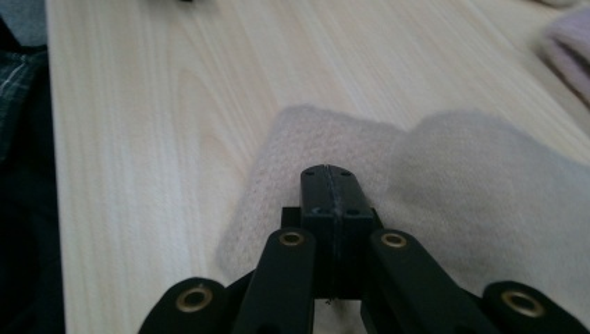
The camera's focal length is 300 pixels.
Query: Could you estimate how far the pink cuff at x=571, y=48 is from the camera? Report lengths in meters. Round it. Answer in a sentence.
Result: From where the picture was taken, the pink cuff at x=571, y=48 is about 0.13 meters away.
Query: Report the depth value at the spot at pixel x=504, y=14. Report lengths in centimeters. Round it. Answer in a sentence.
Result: Seen from the camera, the spot at pixel x=504, y=14 lies at a depth of 16 centimeters.
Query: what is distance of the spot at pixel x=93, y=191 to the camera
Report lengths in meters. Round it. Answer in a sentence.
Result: The distance from the camera to the spot at pixel x=93, y=191 is 0.13 meters.
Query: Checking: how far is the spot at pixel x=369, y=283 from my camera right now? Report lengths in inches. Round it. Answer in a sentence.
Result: The camera sees the spot at pixel x=369, y=283 at a depth of 3 inches.
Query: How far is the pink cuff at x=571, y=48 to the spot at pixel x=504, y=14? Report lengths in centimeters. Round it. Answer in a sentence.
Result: The direct distance between the pink cuff at x=571, y=48 and the spot at pixel x=504, y=14 works out to 4 centimeters.
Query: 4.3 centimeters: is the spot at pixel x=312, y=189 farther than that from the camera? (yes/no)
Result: yes
